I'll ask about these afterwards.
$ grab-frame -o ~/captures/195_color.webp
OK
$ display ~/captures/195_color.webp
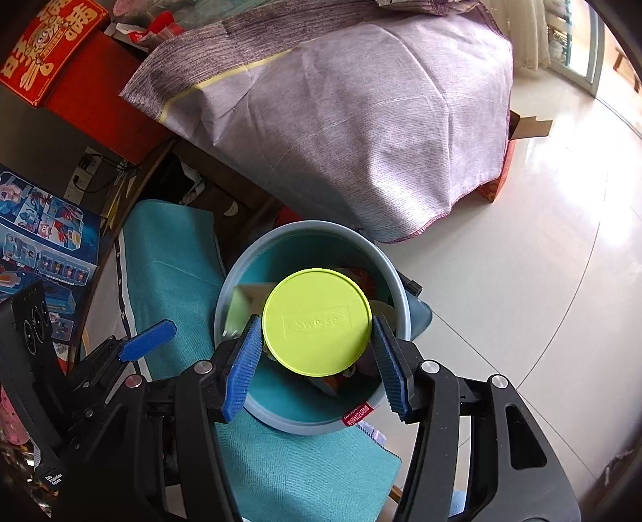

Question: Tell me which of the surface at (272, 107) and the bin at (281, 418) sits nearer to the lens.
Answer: The bin at (281, 418).

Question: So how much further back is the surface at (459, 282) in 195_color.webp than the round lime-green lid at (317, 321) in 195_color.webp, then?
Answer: Roughly 440 mm.

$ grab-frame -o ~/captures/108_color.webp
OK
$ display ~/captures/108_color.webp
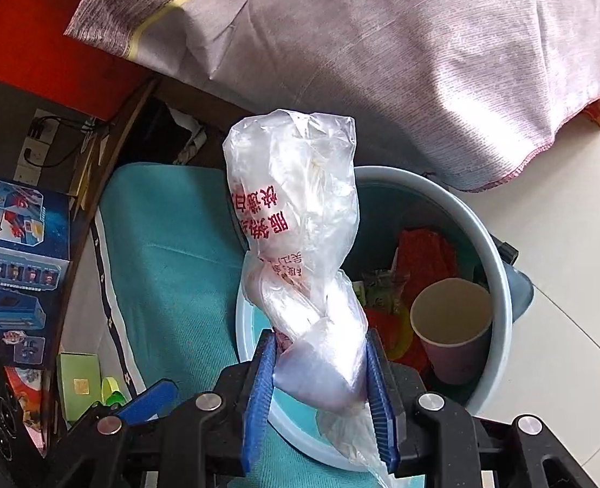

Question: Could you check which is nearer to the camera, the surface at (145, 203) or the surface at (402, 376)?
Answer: The surface at (402, 376).

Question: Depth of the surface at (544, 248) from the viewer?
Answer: Roughly 482 mm.

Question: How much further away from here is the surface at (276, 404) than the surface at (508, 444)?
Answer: Roughly 210 mm.

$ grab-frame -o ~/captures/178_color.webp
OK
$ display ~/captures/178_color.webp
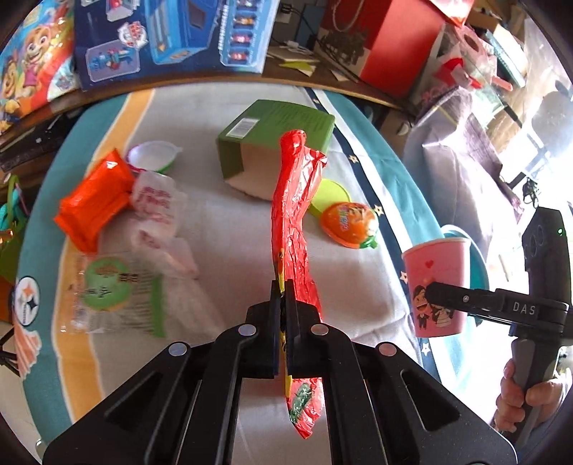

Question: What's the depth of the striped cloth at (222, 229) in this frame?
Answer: Roughly 202 mm.

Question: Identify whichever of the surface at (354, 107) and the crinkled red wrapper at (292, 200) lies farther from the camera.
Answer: The surface at (354, 107).

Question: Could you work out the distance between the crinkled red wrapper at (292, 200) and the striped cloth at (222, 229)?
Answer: Roughly 102 mm.

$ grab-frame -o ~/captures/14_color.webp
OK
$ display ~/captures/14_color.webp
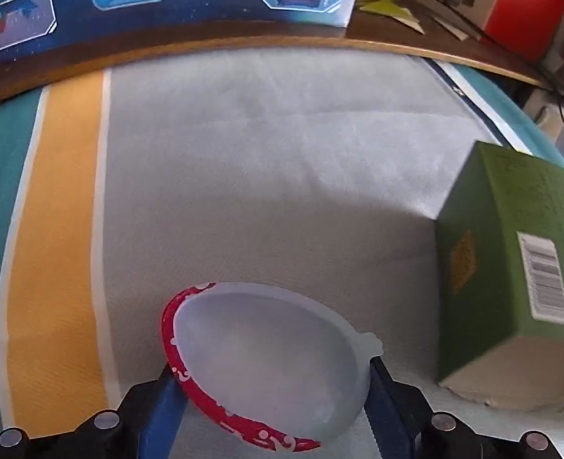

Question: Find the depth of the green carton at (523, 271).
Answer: Roughly 92 mm.

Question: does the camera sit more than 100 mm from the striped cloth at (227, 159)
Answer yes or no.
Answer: Yes.

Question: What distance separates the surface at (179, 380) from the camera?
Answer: Roughly 91 mm.

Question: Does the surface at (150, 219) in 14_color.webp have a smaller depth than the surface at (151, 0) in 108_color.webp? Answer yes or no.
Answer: Yes.

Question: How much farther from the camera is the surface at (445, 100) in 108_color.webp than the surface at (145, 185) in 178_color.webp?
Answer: 34 mm.

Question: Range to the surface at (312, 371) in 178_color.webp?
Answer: Roughly 64 mm.

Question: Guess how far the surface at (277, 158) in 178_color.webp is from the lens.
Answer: Roughly 178 mm.

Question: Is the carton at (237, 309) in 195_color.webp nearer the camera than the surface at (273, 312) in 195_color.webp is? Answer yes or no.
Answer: No.

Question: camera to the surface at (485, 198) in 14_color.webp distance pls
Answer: Roughly 120 mm.

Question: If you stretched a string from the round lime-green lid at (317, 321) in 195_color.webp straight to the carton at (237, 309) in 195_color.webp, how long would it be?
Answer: Roughly 210 mm.

